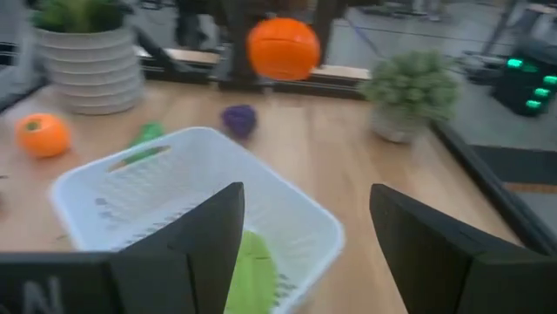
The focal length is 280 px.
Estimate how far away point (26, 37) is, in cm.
48.7
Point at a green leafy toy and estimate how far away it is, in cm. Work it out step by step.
Location: (411, 86)
Opposite edges: (408, 53), (408, 115)
Apparent span = 115 - 53 = 62 px
Physical span ≈ 9.6 cm
Distance = focal length * physical span / apparent span = 280 * 9.6 / 62 = 43.4 cm
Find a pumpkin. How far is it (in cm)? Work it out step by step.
Location: (41, 130)
Opposite edges: (42, 113), (42, 156)
Apparent span = 156 - 113 = 43 px
Physical span ≈ 5.4 cm
Distance = focal length * physical span / apparent span = 280 * 5.4 / 43 = 35.2 cm
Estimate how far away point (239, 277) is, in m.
0.226
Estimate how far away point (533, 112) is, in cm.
282.4
